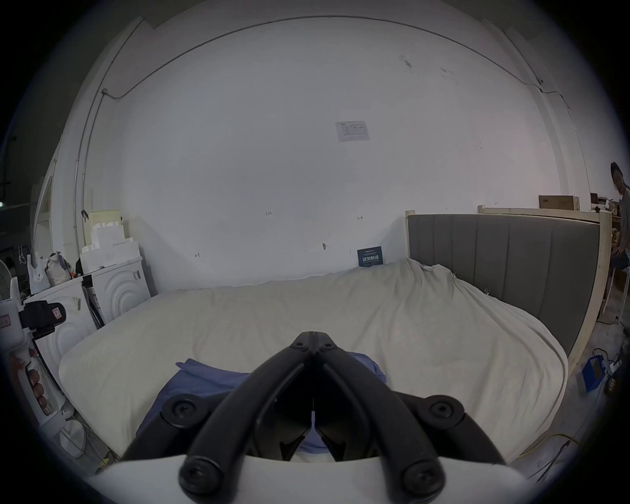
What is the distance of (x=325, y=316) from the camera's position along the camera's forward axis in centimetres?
65.8

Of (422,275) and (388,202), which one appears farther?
(388,202)

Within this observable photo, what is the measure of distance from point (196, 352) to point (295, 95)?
165.5 cm

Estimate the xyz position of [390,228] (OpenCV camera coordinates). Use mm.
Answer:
(533, -171, 1249)

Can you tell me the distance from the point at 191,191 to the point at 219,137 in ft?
1.54

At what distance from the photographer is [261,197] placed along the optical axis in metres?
1.21

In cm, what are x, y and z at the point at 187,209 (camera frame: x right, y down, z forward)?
(-99.4, -33.1, 121.3)

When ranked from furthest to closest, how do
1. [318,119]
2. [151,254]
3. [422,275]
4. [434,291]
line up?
1. [151,254]
2. [318,119]
3. [422,275]
4. [434,291]

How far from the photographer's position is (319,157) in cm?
117.0

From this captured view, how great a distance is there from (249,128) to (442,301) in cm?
153.7

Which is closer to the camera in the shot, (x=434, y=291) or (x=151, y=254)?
(x=434, y=291)

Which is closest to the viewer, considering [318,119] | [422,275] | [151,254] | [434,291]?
[434,291]

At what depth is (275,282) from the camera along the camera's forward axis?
1174mm

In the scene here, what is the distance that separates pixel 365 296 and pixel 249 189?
1.02 metres

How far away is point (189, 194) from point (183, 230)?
0.29m

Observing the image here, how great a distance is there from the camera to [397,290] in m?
0.73

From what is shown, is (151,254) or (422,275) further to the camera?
(151,254)

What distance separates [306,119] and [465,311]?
4.694 feet

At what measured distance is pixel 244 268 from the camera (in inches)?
50.55

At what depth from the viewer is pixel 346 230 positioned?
4.104 feet

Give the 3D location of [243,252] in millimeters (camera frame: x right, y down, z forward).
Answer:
(-508, 4, 1267)

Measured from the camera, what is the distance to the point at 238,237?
1.25 metres

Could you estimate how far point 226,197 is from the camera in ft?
3.95
